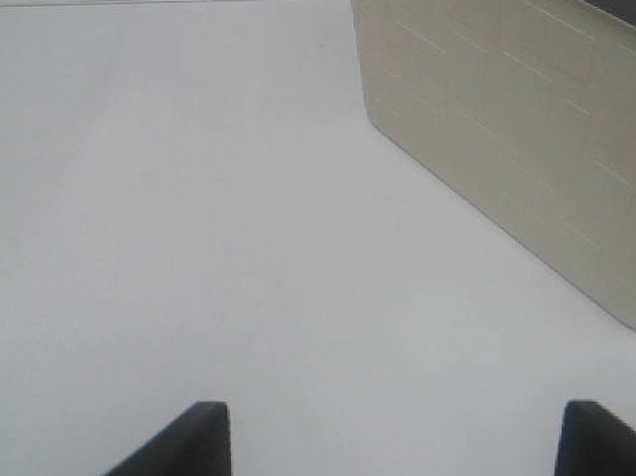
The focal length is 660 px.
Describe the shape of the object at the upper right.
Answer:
It is boxy, with flat sides and a rounded corner.
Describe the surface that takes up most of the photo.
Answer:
It is a plain, smooth, pale grey-white surface.
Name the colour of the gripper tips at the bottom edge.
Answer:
Black
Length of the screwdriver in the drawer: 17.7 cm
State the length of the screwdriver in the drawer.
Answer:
17.7 cm
The beige bin located at x=591, y=153 is on the left or the right of the end effector? Tell me briefly.
Answer:
Right for the beige bin located at x=591, y=153.
